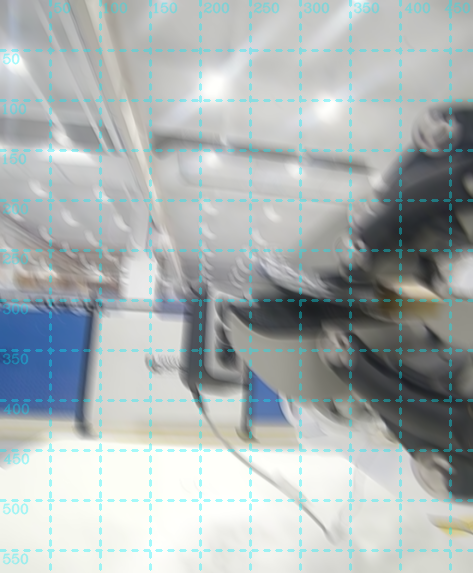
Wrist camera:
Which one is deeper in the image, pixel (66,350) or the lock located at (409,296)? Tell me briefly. Pixel (66,350) is the more distant one.
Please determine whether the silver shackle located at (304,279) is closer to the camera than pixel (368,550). yes
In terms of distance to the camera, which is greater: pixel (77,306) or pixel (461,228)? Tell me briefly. My answer is pixel (77,306).
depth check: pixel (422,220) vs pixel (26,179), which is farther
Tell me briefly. That would be pixel (26,179).
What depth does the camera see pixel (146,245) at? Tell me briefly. Estimated at 622.6 centimeters.
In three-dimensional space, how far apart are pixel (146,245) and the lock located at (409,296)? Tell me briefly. I get 635.6 centimeters.
